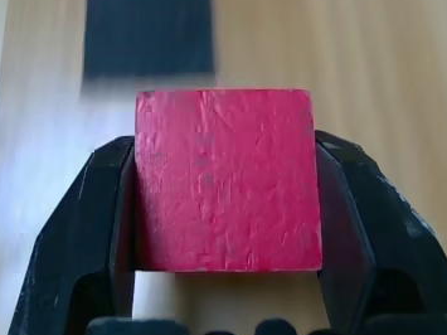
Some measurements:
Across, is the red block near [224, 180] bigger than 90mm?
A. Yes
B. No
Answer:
B
